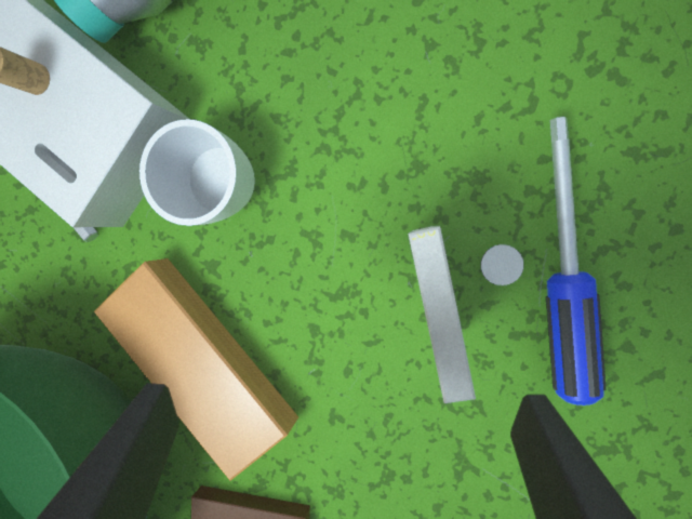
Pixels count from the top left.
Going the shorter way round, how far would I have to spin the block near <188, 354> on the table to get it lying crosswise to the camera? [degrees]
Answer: 49
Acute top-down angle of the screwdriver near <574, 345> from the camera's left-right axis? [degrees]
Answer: 84
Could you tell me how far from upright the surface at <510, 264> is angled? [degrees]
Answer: 90
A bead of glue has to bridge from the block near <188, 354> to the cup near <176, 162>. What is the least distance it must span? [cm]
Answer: 3
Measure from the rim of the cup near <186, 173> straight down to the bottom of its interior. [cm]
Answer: 3
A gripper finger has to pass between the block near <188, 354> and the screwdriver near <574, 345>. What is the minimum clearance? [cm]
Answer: 13
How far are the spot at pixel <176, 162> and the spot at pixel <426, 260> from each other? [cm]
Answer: 15
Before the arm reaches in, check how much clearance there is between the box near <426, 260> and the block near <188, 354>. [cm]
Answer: 9
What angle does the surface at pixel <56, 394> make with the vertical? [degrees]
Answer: 4
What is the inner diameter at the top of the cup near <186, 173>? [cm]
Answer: 4
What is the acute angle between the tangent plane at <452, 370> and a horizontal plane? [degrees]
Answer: 0
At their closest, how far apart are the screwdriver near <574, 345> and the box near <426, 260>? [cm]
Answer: 4
